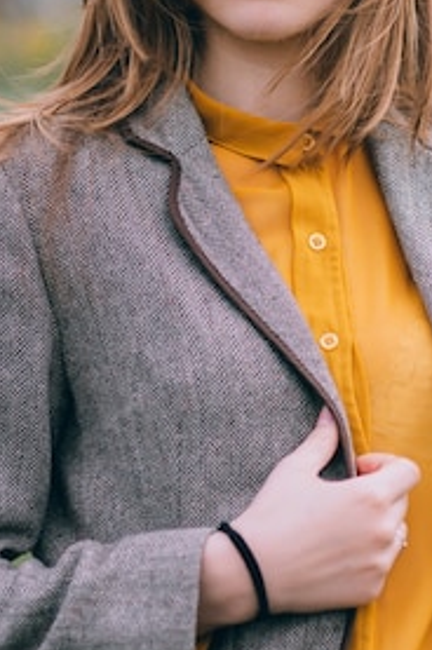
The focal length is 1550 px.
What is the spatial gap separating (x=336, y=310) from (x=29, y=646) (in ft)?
1.62

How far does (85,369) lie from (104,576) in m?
0.24

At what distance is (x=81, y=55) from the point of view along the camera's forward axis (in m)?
1.96

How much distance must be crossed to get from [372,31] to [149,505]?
0.64 meters

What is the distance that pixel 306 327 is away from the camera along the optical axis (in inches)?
67.3

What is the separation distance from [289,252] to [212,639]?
1.45 ft

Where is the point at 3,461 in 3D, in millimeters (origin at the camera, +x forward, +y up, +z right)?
(1736, -149, -233)

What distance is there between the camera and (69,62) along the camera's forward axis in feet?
6.43

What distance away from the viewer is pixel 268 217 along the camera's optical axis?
72.1 inches

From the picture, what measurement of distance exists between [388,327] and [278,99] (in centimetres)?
33

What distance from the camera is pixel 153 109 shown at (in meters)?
1.87

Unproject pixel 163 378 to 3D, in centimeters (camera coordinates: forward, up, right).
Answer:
(170, -6, -6)

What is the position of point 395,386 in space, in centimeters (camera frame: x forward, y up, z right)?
(177, -7, 20)

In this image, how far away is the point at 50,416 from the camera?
177 centimetres

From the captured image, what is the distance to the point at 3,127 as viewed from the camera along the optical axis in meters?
1.84

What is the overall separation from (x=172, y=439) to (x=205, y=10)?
534 millimetres

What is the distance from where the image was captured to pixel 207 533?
5.42 ft

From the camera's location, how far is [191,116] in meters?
1.85
